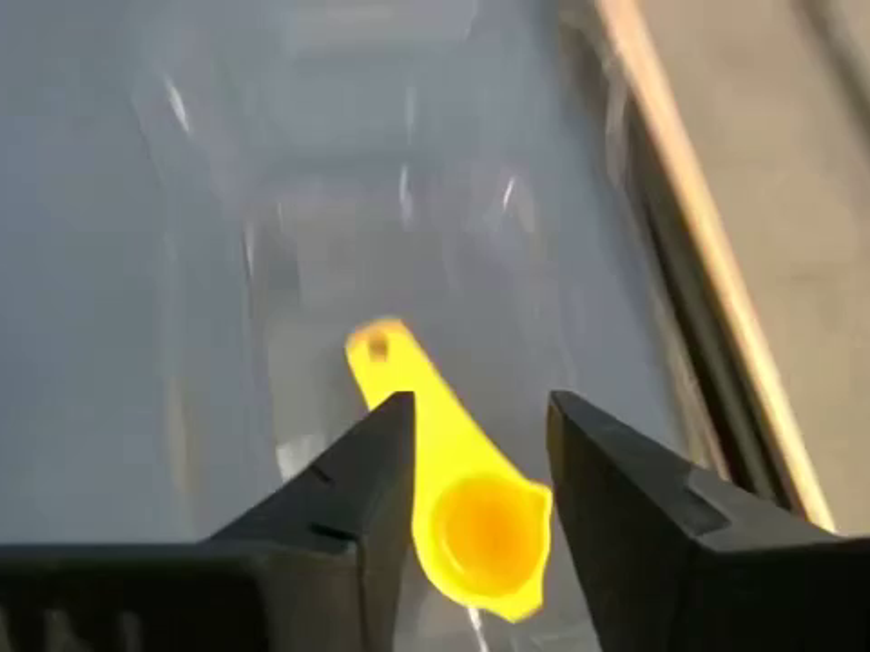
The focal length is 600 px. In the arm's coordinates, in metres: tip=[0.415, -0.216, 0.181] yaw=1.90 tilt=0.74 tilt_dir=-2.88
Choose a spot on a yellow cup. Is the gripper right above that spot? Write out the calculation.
Yellow cup: at (470, 498)
Where the gripper would land: (441, 502)
Gap right in the picture ~ 0.012 m
Gap up in the picture ~ 0.001 m
Picture right, in the arm's axes = (cos(yaw), sin(yaw)) = (cos(1.90), sin(1.90)) = (-0.323, 0.946)
Picture up, in the arm's axes = (-sin(yaw), cos(yaw)) = (-0.946, -0.323)
Move = gap right * picture right + gap up * picture up = 0.012 * (-0.323, 0.946) + 0.001 * (-0.946, -0.323) = (-0.005, 0.011) m
New position = tip + move = (0.415, -0.216) + (-0.005, 0.011) = (0.410, -0.205) m
Length of the move = sqrt((-0.005)**2 + 0.011**2) = 0.012 m
Lined up (within 0.02 m)? 0.012 < 0.02, so yes
